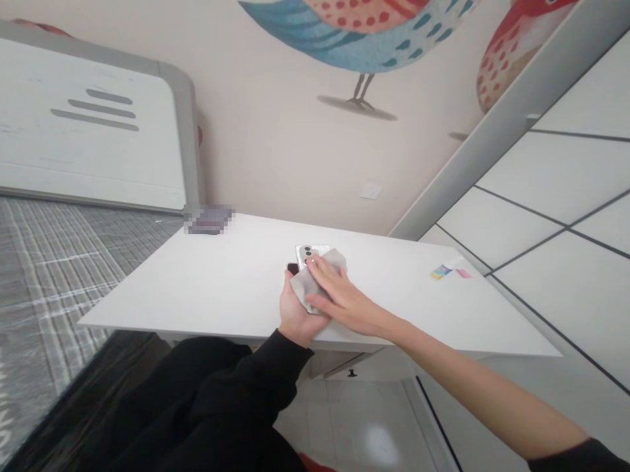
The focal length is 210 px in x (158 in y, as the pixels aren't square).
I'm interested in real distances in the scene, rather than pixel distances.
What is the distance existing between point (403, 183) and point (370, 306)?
933 mm

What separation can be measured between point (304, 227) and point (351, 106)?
0.633 m

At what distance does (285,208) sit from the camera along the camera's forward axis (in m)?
1.048

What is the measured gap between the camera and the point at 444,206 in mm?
916

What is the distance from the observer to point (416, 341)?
0.852ft

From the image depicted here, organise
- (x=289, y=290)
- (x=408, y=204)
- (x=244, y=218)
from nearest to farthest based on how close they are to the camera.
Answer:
(x=289, y=290) < (x=244, y=218) < (x=408, y=204)

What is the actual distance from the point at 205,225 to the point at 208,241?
0.085 meters

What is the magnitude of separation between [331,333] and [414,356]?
14.9 centimetres

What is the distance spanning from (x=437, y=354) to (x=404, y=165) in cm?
97.0

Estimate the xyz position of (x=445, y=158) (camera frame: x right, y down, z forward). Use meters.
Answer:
(0.578, -0.454, 0.936)

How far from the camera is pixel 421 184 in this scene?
1.001 m

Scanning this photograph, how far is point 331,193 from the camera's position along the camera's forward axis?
40.22 inches

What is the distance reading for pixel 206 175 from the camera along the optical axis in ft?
2.964

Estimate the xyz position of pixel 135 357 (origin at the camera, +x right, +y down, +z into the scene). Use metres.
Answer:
(-0.388, 0.351, 0.442)

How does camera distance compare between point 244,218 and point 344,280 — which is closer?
point 344,280

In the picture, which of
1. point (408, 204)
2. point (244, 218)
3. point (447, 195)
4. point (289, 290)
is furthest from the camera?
point (408, 204)

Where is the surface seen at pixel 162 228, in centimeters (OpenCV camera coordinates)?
(-56.2, -3.5, 76.7)

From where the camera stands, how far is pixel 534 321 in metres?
0.512

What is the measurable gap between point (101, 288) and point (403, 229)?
1.169 m

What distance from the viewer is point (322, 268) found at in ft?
1.119

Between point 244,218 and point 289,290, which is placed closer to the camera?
point 289,290

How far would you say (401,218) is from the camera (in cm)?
110.5

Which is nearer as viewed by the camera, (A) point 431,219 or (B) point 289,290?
(B) point 289,290
